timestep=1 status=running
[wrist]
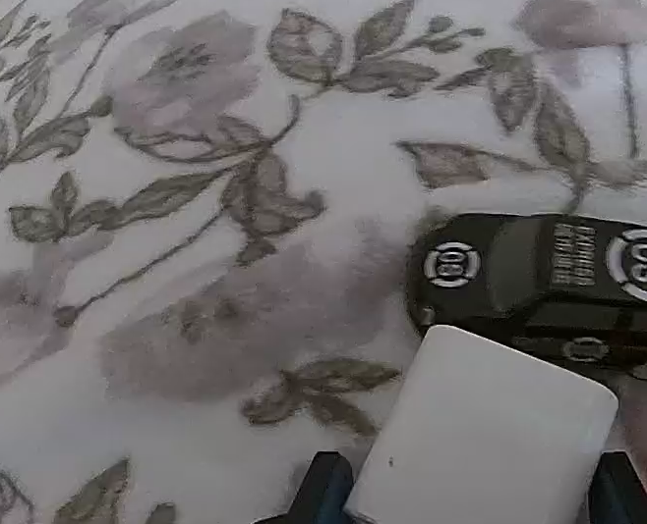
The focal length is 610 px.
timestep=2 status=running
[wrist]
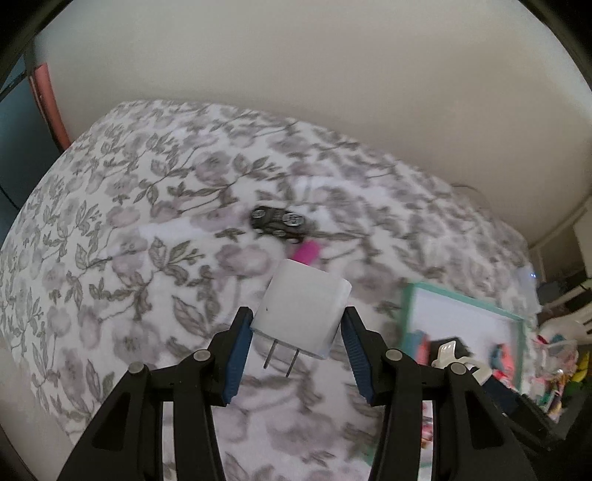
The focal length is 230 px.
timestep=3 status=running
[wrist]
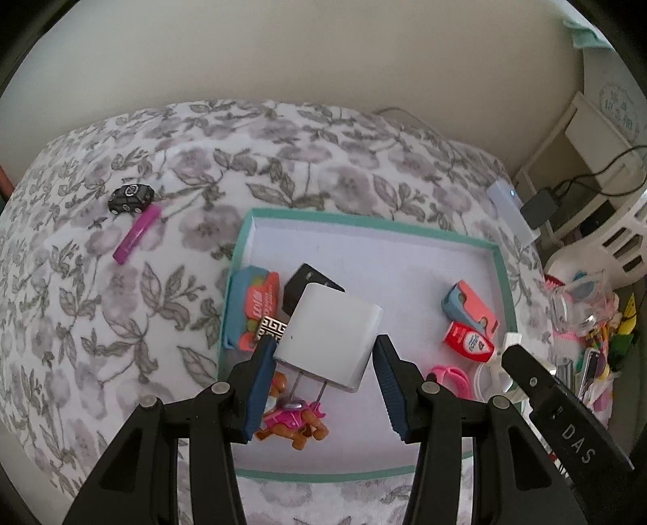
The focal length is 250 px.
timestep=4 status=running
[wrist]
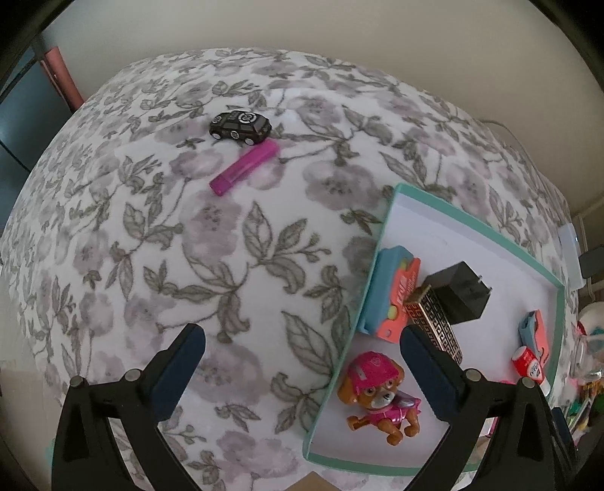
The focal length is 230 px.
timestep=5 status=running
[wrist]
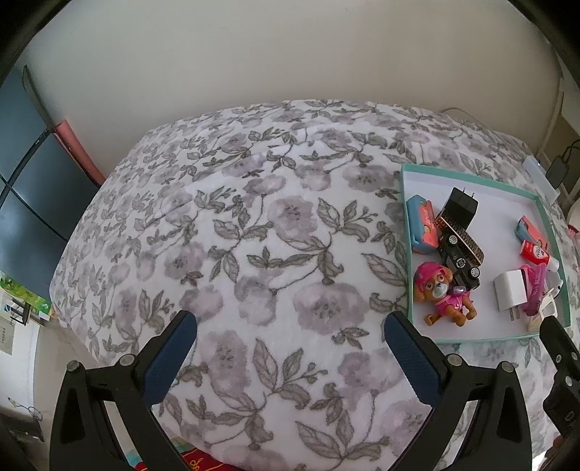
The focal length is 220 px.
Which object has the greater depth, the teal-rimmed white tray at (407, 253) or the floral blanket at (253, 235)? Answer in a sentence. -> Measured from the camera, the farther of the teal-rimmed white tray at (407, 253) and the floral blanket at (253, 235) is the floral blanket.
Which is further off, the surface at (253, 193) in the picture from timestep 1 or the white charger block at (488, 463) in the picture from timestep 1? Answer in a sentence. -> Depth comparison of the surface at (253, 193) in the picture from timestep 1 and the white charger block at (488, 463) in the picture from timestep 1: the farther is the surface at (253, 193) in the picture from timestep 1.
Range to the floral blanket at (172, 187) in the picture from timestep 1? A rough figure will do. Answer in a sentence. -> From where the picture was taken, the floral blanket at (172, 187) in the picture from timestep 1 is about 19 cm away.
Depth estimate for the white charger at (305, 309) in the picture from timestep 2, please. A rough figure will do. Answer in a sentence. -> Looking through the camera, the white charger at (305, 309) in the picture from timestep 2 is about 11 cm away.
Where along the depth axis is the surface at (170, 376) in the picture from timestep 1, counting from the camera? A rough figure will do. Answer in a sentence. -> The z-distance from the camera to the surface at (170, 376) in the picture from timestep 1 is 14 cm.
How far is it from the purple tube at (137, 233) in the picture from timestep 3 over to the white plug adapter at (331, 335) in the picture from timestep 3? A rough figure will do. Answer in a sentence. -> The actual distance between the purple tube at (137, 233) in the picture from timestep 3 and the white plug adapter at (331, 335) in the picture from timestep 3 is close to 25 cm.
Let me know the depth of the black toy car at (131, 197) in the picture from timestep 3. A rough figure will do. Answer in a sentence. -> In camera coordinates, the black toy car at (131, 197) in the picture from timestep 3 has a depth of 22 cm.
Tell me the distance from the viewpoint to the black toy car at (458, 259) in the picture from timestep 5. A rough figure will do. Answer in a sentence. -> As far as I can tell, the black toy car at (458, 259) in the picture from timestep 5 is 18 cm from the camera.
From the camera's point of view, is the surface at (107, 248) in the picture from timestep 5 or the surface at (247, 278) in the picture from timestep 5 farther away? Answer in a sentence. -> For the surface at (247, 278) in the picture from timestep 5 versus the surface at (107, 248) in the picture from timestep 5, the deeper object is the surface at (107, 248) in the picture from timestep 5.
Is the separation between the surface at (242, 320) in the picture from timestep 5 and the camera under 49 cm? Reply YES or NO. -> YES
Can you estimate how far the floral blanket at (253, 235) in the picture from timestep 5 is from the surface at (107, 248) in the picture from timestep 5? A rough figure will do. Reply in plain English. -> Straight-line distance, the surface at (107, 248) in the picture from timestep 5 to the floral blanket at (253, 235) in the picture from timestep 5: 34 cm.
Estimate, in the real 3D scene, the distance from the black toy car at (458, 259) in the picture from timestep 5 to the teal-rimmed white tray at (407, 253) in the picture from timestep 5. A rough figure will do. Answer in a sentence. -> The black toy car at (458, 259) in the picture from timestep 5 and the teal-rimmed white tray at (407, 253) in the picture from timestep 5 are 6 cm apart.
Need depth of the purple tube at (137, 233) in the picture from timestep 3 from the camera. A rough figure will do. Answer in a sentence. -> The estimated depth of the purple tube at (137, 233) in the picture from timestep 3 from the camera is 22 cm.
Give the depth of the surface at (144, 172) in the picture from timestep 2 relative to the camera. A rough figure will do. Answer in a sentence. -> The image puts the surface at (144, 172) in the picture from timestep 2 at a depth of 31 cm.
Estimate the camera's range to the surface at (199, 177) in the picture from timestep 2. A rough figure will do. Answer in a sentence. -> Measured from the camera, the surface at (199, 177) in the picture from timestep 2 is 31 cm away.
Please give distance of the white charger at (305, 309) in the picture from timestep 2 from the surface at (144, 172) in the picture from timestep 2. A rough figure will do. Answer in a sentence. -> The 3D distance between the white charger at (305, 309) in the picture from timestep 2 and the surface at (144, 172) in the picture from timestep 2 comes to 37 cm.
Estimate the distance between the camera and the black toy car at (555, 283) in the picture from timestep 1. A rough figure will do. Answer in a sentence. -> The black toy car at (555, 283) in the picture from timestep 1 lies at roughly 12 cm from the camera.
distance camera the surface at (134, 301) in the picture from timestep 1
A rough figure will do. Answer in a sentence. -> In camera coordinates, the surface at (134, 301) in the picture from timestep 1 has a depth of 17 cm.
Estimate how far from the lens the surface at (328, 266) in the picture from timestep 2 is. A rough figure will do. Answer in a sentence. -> The surface at (328, 266) in the picture from timestep 2 has a depth from the camera of 27 cm.
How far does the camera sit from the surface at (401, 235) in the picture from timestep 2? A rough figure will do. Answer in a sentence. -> As far as I can tell, the surface at (401, 235) in the picture from timestep 2 is 31 cm from the camera.
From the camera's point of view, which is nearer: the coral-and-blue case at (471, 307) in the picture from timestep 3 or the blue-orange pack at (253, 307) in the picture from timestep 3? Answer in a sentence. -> Between the coral-and-blue case at (471, 307) in the picture from timestep 3 and the blue-orange pack at (253, 307) in the picture from timestep 3, the lens is nearest to the blue-orange pack.
